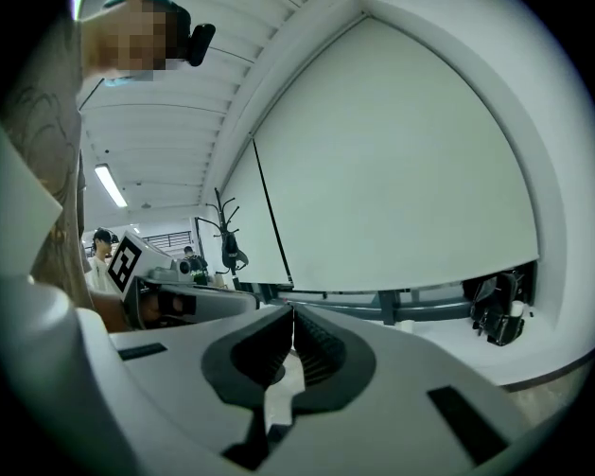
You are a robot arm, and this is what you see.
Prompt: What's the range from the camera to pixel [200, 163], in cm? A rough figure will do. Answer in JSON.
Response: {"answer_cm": 205}

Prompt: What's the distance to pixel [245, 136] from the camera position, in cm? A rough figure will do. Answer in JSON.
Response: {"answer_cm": 157}

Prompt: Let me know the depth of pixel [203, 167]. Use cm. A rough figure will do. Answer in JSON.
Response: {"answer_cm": 217}

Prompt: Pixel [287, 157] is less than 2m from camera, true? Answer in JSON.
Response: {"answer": true}

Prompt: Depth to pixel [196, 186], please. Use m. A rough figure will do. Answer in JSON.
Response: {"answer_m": 2.62}

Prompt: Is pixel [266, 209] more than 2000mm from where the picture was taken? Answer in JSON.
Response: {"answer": false}

